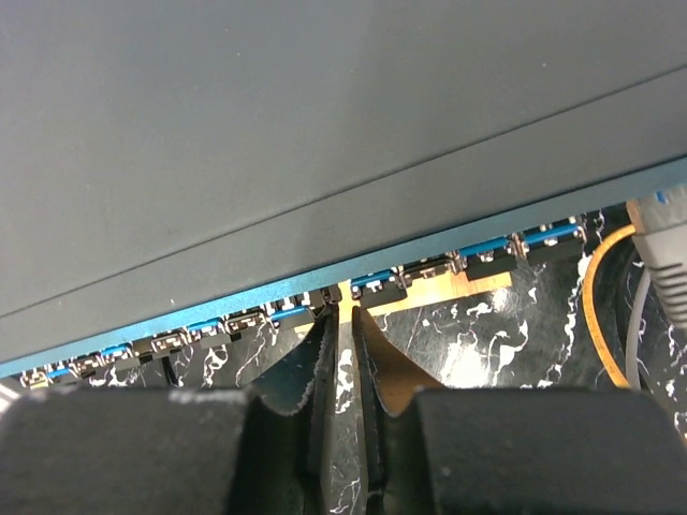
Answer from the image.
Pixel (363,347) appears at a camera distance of 4.2 in.
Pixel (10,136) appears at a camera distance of 5.5 in.
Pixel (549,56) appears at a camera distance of 3.3 in.
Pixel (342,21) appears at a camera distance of 3.9 in.
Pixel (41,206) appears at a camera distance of 5.3 in.
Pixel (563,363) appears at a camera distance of 14.9 in.
